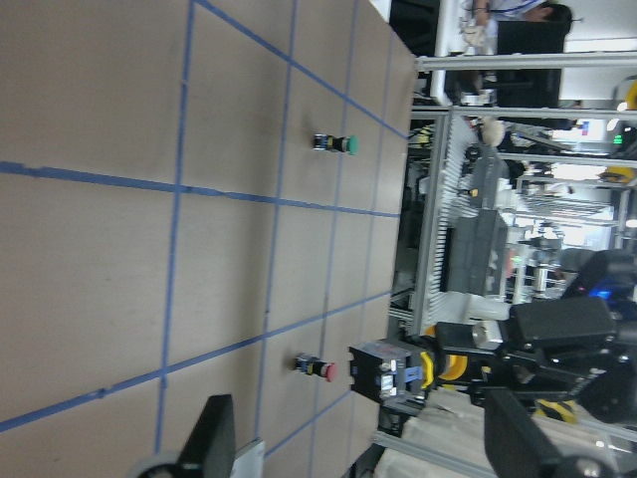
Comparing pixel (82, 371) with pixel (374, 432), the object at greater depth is pixel (374, 432).
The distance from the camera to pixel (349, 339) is 1203 mm.
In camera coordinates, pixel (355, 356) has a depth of 354 mm.
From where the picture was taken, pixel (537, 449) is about 112 mm away.
